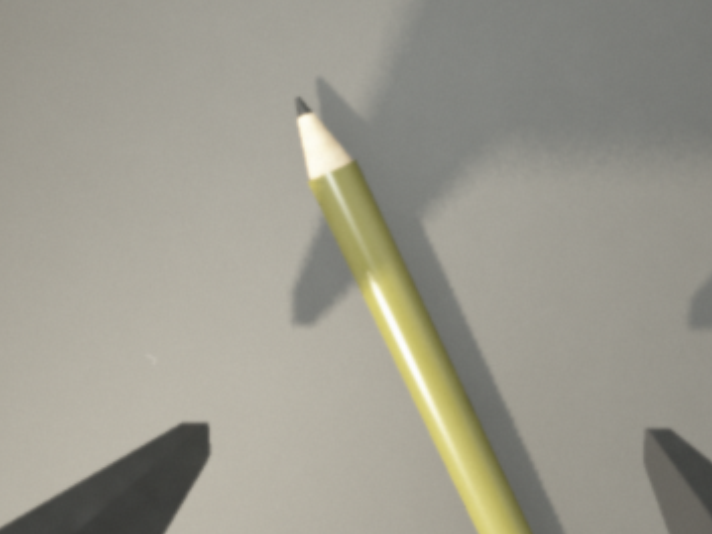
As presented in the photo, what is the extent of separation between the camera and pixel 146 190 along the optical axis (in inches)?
4.59

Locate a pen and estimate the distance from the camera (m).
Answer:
(440, 397), 0.107 m

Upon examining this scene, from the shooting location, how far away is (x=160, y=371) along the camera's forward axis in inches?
4.96

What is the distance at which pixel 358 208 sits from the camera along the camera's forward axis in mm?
101

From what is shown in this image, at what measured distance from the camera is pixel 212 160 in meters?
0.113

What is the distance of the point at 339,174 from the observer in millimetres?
100

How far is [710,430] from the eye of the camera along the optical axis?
10.8 centimetres
